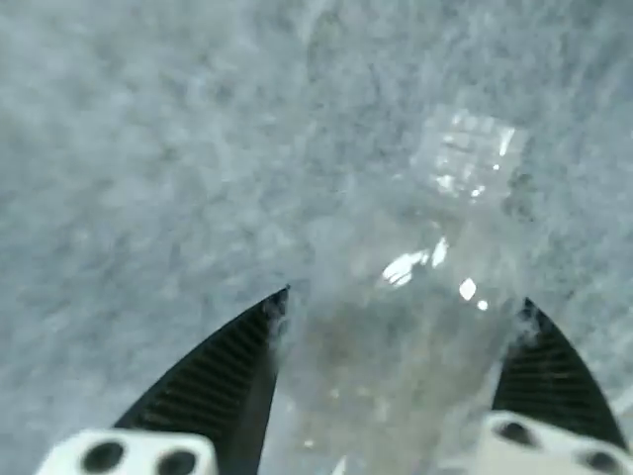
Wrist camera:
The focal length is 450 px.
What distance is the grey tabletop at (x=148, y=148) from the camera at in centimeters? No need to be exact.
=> 11
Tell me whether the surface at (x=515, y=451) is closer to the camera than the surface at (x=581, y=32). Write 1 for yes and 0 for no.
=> 1
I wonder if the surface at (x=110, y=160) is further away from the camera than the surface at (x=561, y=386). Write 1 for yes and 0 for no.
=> 1
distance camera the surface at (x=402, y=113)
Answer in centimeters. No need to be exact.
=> 10
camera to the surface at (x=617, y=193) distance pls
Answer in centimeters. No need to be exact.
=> 11
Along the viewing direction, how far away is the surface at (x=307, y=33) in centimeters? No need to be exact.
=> 10
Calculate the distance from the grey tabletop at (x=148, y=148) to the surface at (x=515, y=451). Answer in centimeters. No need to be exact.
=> 10
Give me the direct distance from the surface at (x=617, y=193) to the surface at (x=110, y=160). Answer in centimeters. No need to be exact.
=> 12
